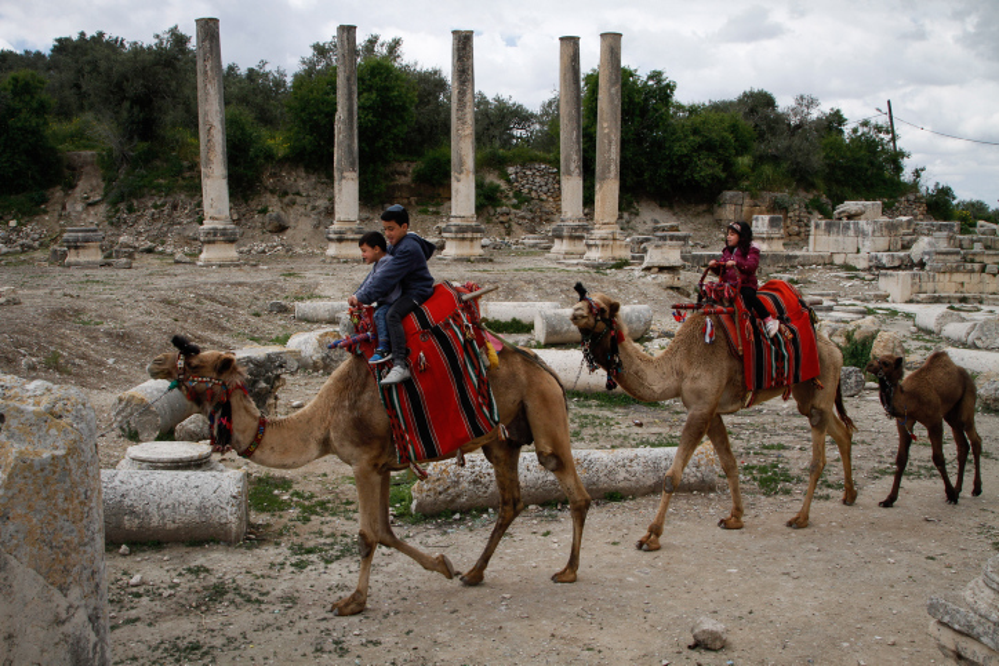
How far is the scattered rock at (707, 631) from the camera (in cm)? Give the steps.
Edges: (691, 633), (726, 633)
Real size ≈ 20.7 cm
Size in pixels = 726 - 691 = 35 px
Focal length ≈ 830 px
Distance from the camera = focal length * real size / size in pixels = 830 * 20.7 / 35 = 490.9 cm
